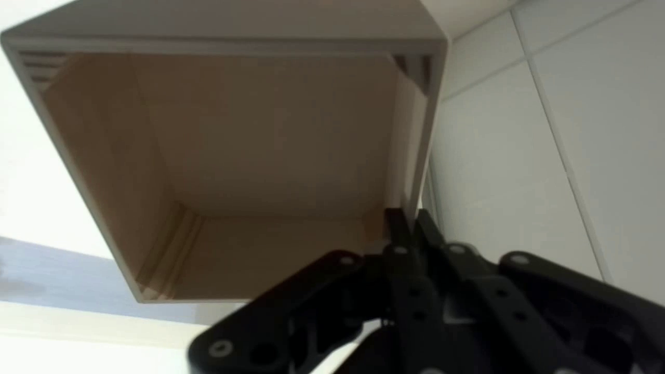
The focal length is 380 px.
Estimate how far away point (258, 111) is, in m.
0.20
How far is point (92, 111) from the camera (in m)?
0.15
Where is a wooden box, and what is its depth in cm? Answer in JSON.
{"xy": [236, 112], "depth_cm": 19.8}
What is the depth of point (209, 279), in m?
0.20
